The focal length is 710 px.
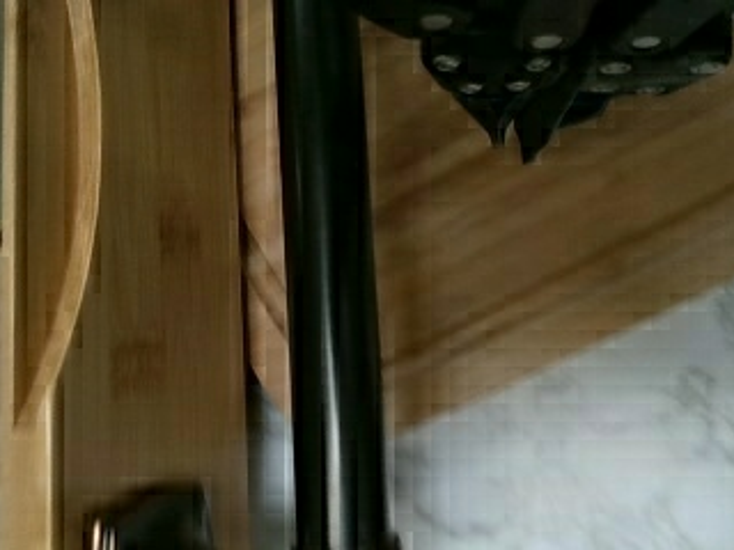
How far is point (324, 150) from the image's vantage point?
16.7 centimetres

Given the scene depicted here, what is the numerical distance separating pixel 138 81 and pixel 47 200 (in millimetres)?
46

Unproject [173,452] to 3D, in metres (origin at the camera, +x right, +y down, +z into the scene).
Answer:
(-0.051, 0.047, 0.187)

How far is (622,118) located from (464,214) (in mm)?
58

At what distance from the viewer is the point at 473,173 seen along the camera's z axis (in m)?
0.232

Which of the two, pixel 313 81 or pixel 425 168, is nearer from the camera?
pixel 313 81

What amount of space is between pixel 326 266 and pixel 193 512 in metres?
0.074

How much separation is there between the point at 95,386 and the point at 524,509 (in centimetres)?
13.8

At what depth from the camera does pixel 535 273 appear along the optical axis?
22.4cm

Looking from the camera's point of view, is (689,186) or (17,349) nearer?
(17,349)

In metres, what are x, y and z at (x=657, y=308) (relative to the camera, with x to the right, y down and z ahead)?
(0.088, 0.010, 0.214)

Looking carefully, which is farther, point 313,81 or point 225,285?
point 225,285

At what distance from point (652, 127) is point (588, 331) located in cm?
6.7

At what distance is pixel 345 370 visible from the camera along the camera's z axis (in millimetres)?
160

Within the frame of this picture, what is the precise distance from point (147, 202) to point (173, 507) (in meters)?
0.078

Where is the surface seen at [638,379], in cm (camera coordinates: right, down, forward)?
(8.5, 3.3, 22.1)

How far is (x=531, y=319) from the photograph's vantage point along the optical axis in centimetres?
22.3

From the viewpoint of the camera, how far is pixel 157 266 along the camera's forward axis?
0.190m

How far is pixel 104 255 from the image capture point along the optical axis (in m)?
0.168

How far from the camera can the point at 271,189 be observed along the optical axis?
0.811ft

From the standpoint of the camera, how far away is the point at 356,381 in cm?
16.0
